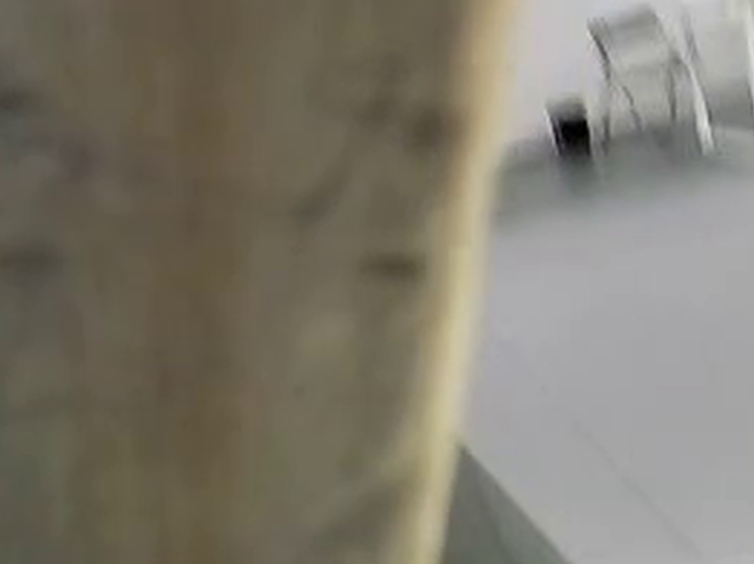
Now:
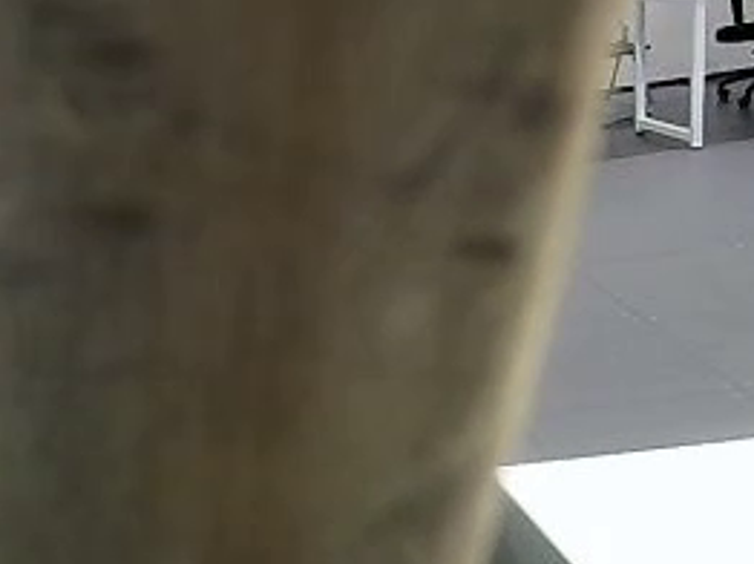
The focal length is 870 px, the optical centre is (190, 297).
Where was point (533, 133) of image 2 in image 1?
on the gripper
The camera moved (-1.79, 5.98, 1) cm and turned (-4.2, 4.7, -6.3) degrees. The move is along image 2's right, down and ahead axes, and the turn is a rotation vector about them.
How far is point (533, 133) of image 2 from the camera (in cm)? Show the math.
Match in image 1: it moves with the camera, so can't triangulate
Depth by eye ≈ 4.9 cm
